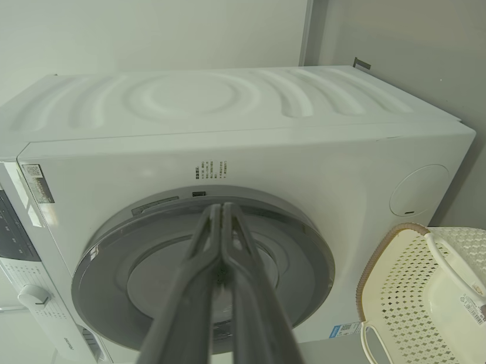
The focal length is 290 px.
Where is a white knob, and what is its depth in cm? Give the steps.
Pixel: (34, 295)
Opposite edges: (21, 289), (45, 305)
Span in the image = √((45 - 21)² + (305 - 289)²) = 29 px
True span ≈ 4.1 cm
Depth = focal length · true span / span in the image = 290 · 4.1 / 29 = 41.0 cm
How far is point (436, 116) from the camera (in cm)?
38.9
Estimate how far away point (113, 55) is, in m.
0.764
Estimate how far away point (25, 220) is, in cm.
36.0
